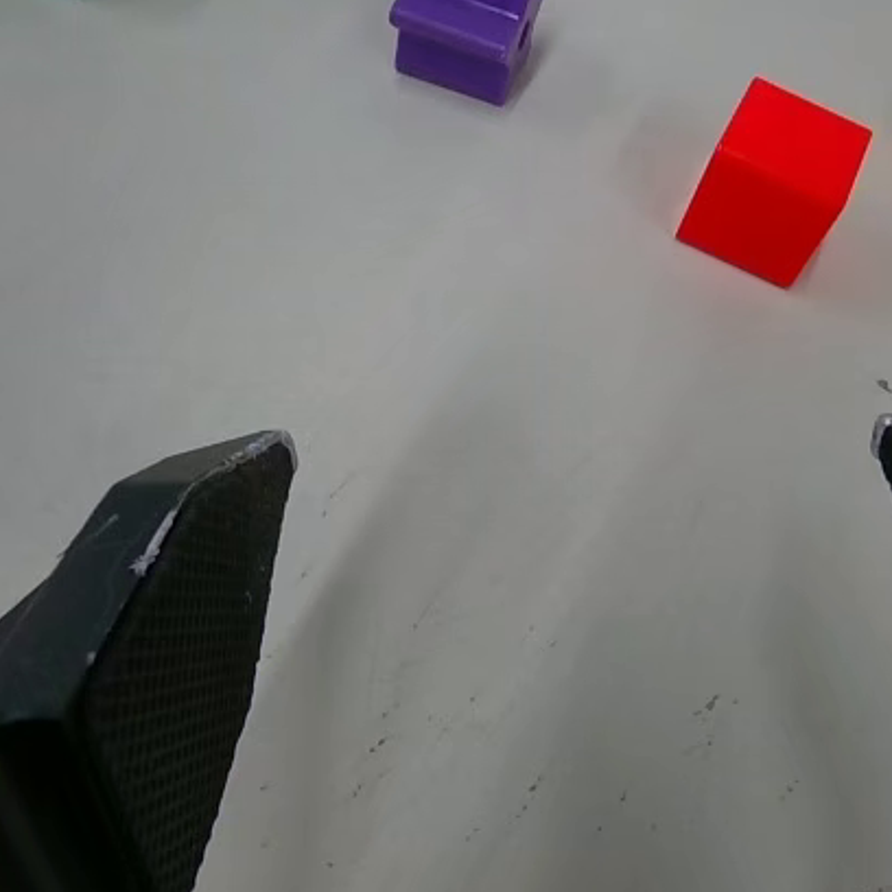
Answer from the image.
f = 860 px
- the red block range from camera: 183 mm
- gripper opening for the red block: 29 mm
